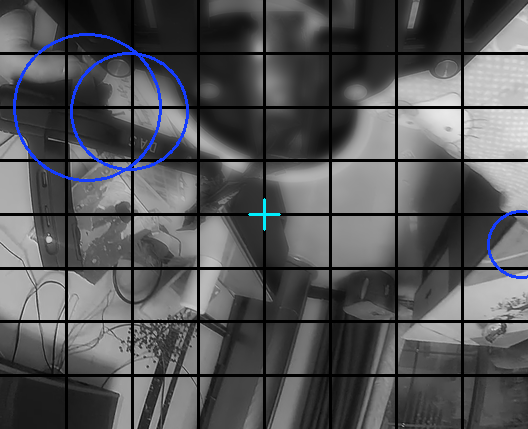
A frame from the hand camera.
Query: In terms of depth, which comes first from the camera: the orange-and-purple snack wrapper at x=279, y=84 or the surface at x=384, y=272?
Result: the orange-and-purple snack wrapper at x=279, y=84
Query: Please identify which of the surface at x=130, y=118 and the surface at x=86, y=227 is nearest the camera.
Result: the surface at x=130, y=118
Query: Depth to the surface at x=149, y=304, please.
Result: 103.6 centimeters
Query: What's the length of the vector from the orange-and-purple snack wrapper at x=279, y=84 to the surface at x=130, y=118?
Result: 51.6 centimeters
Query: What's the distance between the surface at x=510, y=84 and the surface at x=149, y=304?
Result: 116.8 centimeters
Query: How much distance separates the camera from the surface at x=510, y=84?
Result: 14.4 centimeters
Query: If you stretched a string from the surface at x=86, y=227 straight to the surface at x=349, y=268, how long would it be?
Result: 148.7 centimeters
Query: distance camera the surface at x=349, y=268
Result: 175.6 centimeters
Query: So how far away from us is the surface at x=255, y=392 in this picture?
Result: 143.8 centimeters
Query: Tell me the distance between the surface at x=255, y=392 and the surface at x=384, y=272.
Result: 103.5 centimeters
